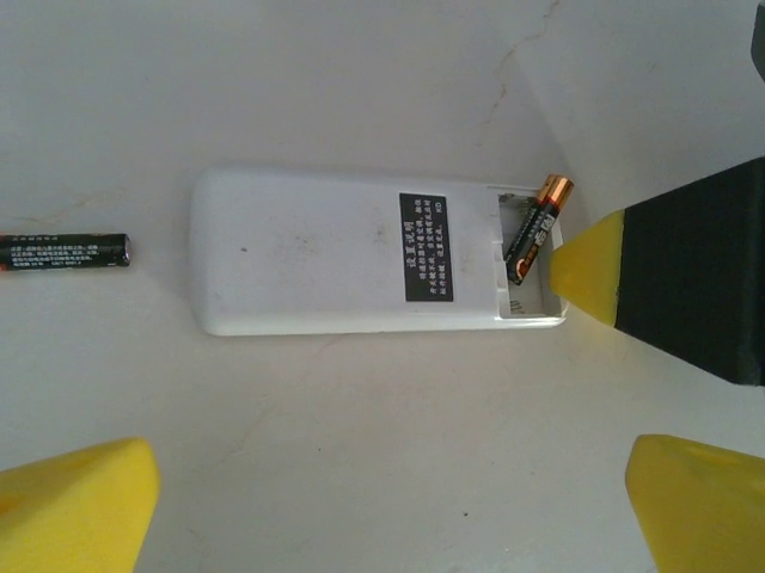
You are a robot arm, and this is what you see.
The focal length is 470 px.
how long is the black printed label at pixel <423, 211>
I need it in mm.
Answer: 36 millimetres
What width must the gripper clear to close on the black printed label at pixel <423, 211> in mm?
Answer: 16 millimetres
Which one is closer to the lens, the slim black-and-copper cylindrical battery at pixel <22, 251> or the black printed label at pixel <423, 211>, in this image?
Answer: the slim black-and-copper cylindrical battery
